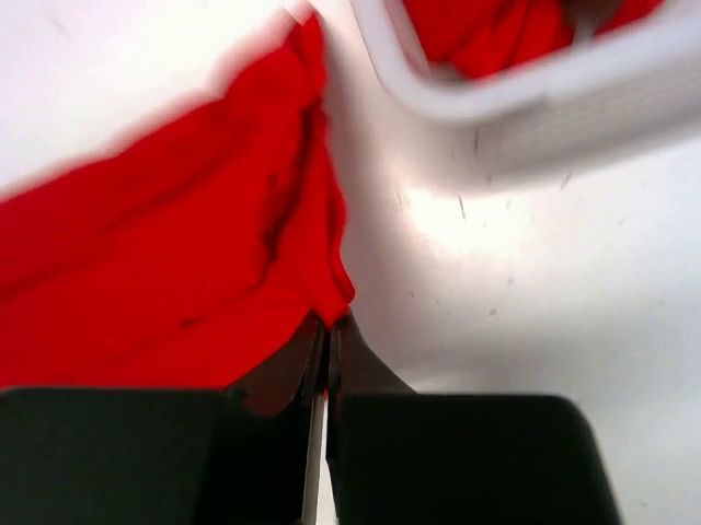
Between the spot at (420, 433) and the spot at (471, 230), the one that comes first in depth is the spot at (420, 433).
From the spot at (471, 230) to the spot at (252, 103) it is 0.168 metres.
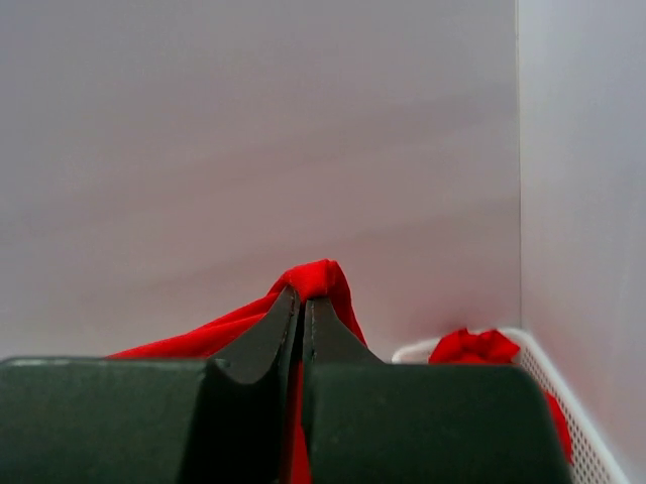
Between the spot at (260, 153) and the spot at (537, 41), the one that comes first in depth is the spot at (537, 41).
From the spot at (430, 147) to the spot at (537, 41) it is 0.188 metres.
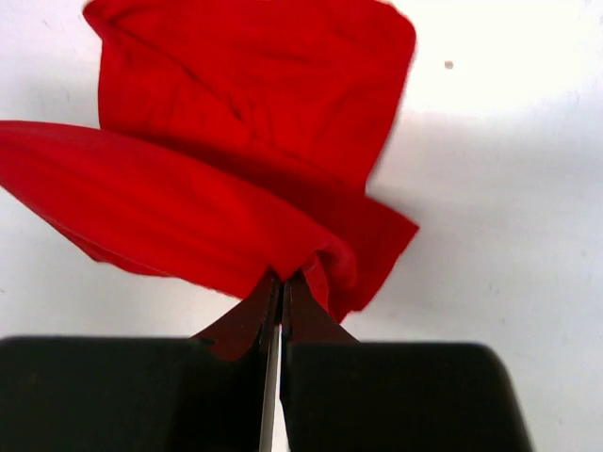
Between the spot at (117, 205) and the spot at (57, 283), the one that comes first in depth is the spot at (117, 205).
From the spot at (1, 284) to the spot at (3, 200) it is 0.117 metres.
